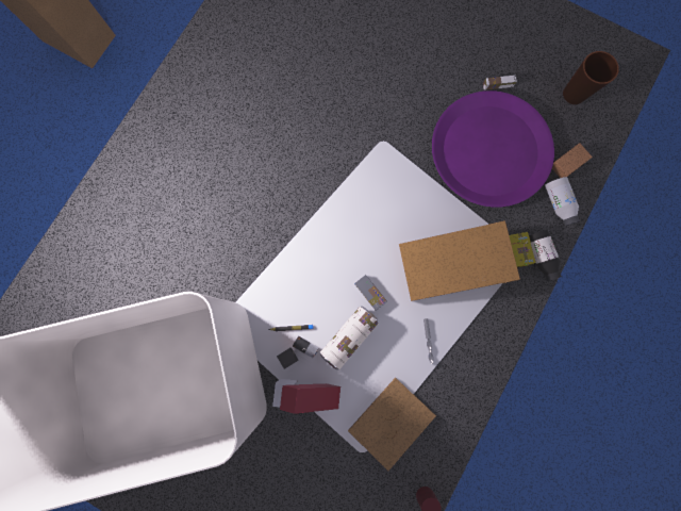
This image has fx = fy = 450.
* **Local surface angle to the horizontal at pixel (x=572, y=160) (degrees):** 0°
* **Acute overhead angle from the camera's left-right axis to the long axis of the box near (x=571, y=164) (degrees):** 37°
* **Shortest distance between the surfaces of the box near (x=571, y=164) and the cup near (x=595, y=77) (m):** 0.102 metres
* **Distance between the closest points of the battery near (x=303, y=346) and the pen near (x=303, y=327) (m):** 0.013 metres
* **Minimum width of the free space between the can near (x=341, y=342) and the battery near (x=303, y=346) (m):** 0.008 metres
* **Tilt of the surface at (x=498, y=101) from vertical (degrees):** 61°
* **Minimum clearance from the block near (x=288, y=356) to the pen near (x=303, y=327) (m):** 0.035 metres
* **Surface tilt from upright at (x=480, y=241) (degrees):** 80°
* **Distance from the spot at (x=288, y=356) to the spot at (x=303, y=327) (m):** 0.068 metres
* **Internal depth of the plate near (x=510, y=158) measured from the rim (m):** 0.015 metres
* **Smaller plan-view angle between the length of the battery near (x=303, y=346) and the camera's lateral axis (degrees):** 30°
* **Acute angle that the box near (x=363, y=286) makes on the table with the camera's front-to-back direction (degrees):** 38°
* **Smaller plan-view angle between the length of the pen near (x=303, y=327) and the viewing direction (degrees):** 87°
